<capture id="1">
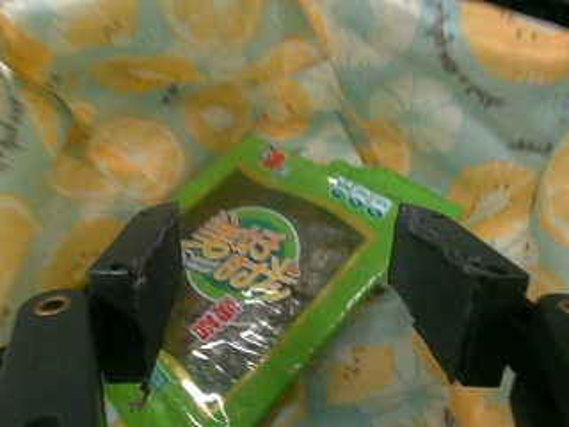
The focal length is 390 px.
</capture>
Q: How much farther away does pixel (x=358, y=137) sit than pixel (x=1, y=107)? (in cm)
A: 10.0 centimeters.
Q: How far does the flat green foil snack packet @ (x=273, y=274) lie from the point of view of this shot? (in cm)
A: 16.2 centimeters.
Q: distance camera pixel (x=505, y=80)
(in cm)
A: 13.7 centimeters.
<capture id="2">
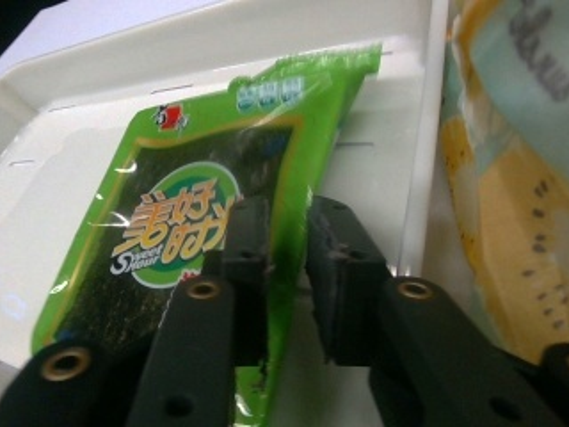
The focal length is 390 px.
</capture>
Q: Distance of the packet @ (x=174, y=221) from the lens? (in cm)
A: 14.2 centimeters.
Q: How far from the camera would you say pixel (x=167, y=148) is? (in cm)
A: 16.4 centimeters.
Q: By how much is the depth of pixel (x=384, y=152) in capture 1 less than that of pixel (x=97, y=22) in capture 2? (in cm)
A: 17.7 centimeters.
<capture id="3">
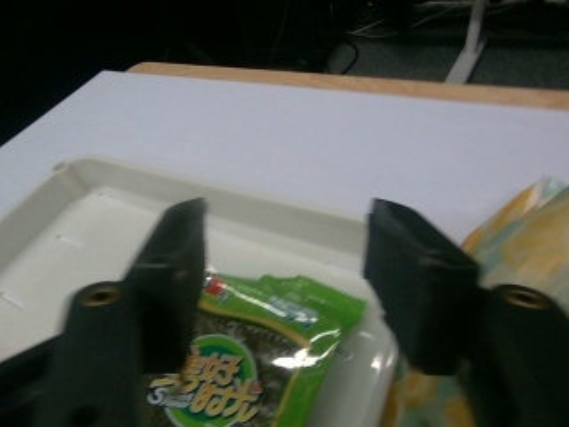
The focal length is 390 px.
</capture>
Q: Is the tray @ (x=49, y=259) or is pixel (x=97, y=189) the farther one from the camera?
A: Pixel (x=97, y=189).
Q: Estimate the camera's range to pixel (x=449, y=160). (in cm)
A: 31.8 centimeters.
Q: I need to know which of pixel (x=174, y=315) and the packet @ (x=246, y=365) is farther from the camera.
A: The packet @ (x=246, y=365).
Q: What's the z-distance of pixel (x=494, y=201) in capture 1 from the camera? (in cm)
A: 16.6 centimeters.
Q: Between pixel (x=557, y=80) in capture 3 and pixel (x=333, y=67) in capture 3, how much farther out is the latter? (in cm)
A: 31.1 centimeters.
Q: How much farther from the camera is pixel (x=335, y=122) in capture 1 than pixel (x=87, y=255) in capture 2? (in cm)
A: 6.9 centimeters.
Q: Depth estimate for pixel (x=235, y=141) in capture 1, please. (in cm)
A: 22.1 centimeters.
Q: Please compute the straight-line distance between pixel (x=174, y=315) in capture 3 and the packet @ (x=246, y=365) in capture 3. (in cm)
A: 14.1 centimeters.
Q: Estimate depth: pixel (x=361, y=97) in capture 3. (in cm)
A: 39.8 centimeters.
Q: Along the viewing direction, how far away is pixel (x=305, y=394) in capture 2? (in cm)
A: 11.5 centimeters.
